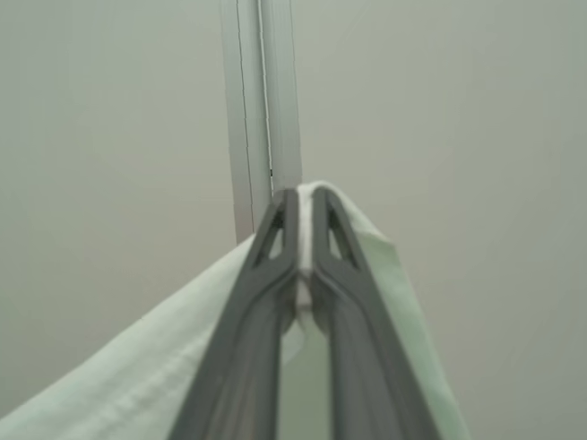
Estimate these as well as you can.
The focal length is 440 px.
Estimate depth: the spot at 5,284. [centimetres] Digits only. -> 50.3
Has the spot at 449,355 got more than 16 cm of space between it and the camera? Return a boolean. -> true
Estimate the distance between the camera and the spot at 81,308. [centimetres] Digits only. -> 48.3
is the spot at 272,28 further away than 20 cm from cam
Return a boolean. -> true
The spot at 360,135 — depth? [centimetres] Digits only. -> 41.4
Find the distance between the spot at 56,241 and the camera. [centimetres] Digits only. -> 48.7
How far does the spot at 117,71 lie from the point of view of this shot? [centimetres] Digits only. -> 46.8
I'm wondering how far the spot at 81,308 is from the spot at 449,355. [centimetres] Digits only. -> 37.8
